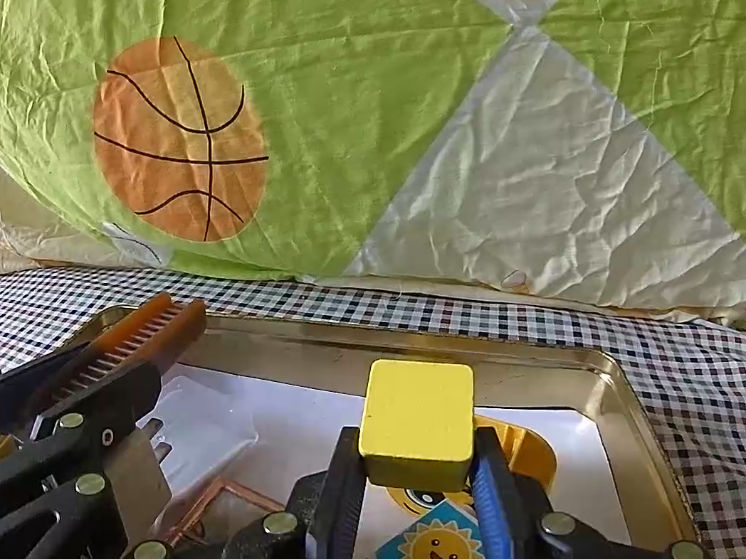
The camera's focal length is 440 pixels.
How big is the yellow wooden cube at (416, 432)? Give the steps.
Physical span ≈ 3.5 cm
Opposite edges: (413, 489), (421, 361)
Span in the image = √((421 − 413)² + (489 − 361)²) = 128 px
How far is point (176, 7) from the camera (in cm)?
20.6
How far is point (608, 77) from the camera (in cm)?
23.6
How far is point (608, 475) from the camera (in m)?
0.19
